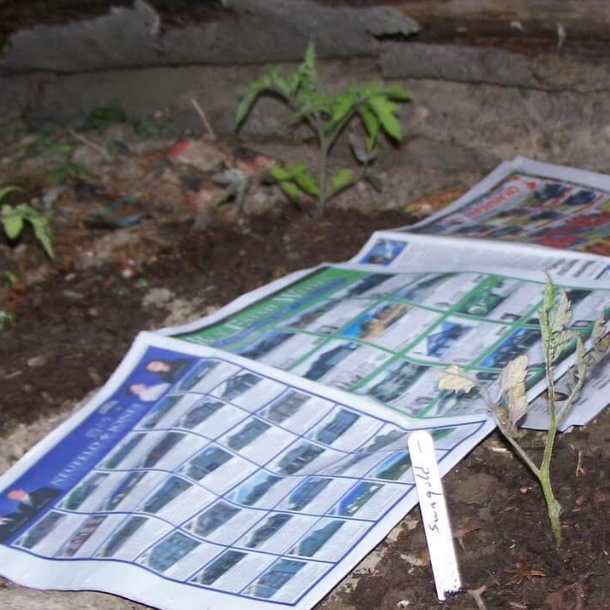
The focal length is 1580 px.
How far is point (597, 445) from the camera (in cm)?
110.5
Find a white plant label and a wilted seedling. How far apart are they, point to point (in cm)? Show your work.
White plant label: at (435, 515), depth ≈ 97.3 cm
Wilted seedling: at (555, 392), depth ≈ 106.5 cm
Difference in the image plane ≈ 10.9 cm
Depth difference = 106.5 − 97.3 = 9.2 cm
Total distance = √(difference in the image plane² + depth difference²) = √(10.9² + 9.2²) = 14.3 cm
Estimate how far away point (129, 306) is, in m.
1.38
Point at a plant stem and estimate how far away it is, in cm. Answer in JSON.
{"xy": [551, 405], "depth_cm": 98.3}
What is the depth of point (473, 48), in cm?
144.5
